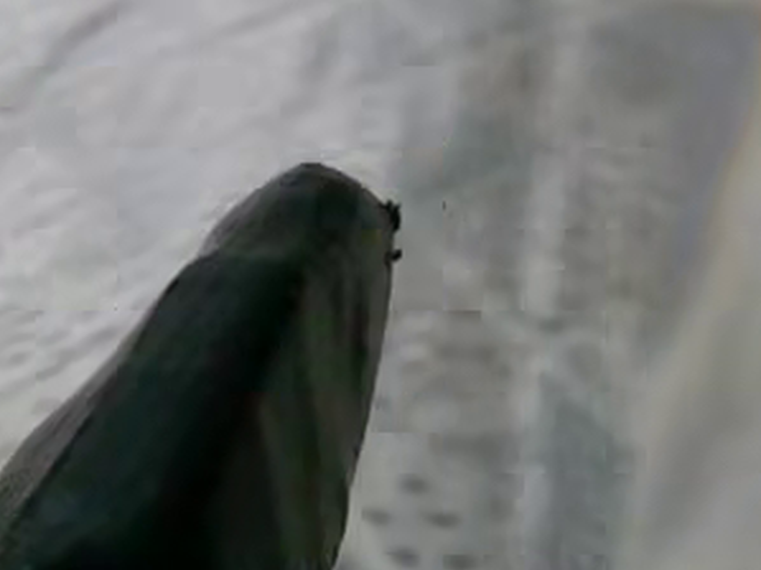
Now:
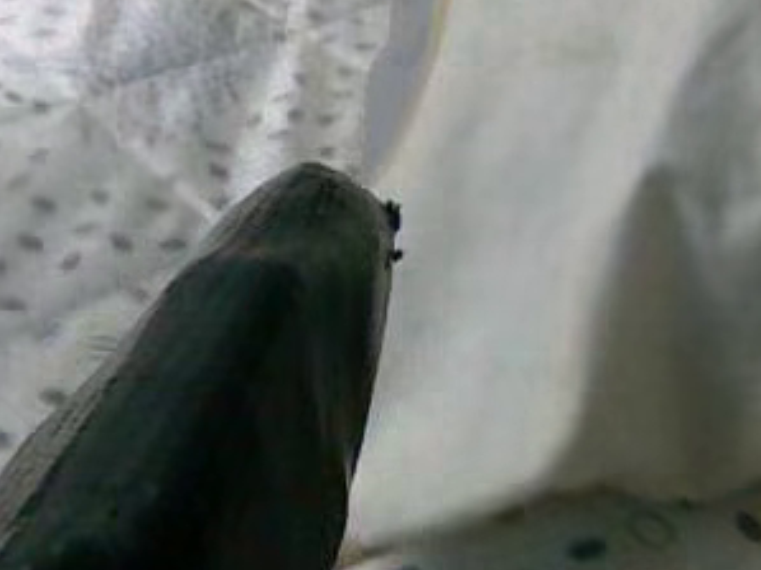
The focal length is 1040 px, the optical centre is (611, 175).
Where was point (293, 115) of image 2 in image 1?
[567, 232]
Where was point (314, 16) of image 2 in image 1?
[578, 128]
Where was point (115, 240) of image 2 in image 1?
[441, 348]
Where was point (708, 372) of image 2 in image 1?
out of view
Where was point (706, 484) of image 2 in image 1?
out of view
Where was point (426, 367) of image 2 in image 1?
[705, 519]
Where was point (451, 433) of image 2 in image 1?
out of view
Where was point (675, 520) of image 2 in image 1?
out of view
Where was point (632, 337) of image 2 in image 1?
out of view
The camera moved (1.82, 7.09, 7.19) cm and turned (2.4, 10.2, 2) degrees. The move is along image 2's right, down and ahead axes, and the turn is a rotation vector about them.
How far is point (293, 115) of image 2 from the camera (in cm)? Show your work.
Match in image 1: (567, 232)
Lens distortion: small
Without the rotation = (567, 232) rotated by (-2.4, -10.2, -2) degrees = (381, 283)
Parallax in y = 283 - 115 = 168 px
Pixels from centre = 283 - 175 = 108 px
Depth = (focal length · move down - pixels from centre · move ahead) / parallax = (1040 · 7.09 - 108 · 7.19) / 168 = (7373.6 - 776.52) / 168 = 6597.08 / 168 = 39.3 cm
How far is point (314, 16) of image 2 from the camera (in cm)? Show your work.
Match in image 1: (578, 128)
Lens distortion: small
Without the rotation = (578, 128) rotated by (-2.4, -10.2, -2) degrees = (389, 176)
Parallax in y = 176 - 16 = 160 px
Pixels from centre = 176 - 175 = 1 px
Depth = (focal length · move down - pixels from centre · move ahead) / parallax = (1040 · 7.09 - 1 · 7.19) / 160 = (7373.6 - 7.19) / 160 = 7366.41 / 160 = 46.0 cm
